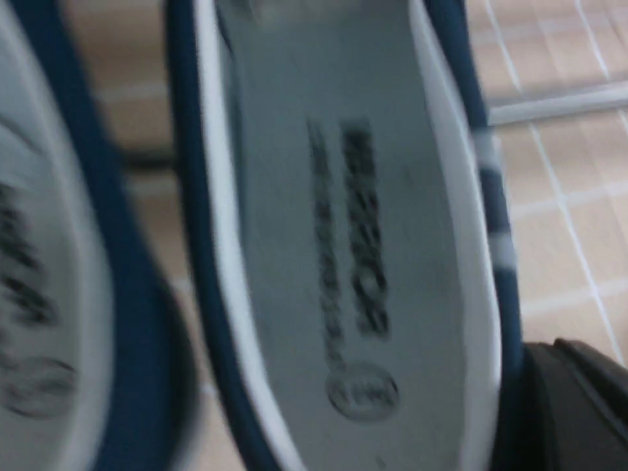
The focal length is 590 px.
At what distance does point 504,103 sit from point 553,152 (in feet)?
0.109

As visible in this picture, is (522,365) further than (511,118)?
No

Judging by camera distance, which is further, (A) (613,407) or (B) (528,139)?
(B) (528,139)

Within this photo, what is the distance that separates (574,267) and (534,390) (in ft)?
0.610

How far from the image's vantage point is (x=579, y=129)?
289 millimetres

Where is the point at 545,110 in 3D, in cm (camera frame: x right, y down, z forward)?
(11.3, -6.1, 28.8)

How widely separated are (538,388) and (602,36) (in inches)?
10.61

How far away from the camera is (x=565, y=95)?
0.291 meters

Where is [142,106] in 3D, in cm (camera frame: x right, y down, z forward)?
(-7.5, -5.7, 26.2)

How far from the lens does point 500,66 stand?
0.292m

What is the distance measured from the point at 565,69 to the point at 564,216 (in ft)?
0.257

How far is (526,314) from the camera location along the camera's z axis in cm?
25.6

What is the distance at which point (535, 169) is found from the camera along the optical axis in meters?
0.279

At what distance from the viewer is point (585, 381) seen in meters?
0.098

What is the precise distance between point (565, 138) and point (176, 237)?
18.9 cm

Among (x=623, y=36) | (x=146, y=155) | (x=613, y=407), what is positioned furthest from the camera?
(x=623, y=36)

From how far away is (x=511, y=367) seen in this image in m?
0.096

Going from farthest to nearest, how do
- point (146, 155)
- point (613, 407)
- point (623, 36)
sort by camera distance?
point (623, 36) → point (146, 155) → point (613, 407)

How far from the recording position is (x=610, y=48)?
0.304 metres

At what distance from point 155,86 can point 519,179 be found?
0.172 m

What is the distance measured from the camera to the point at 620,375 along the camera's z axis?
3.80 inches

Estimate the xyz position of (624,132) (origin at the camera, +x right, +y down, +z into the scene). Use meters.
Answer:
(0.153, -0.051, 0.291)
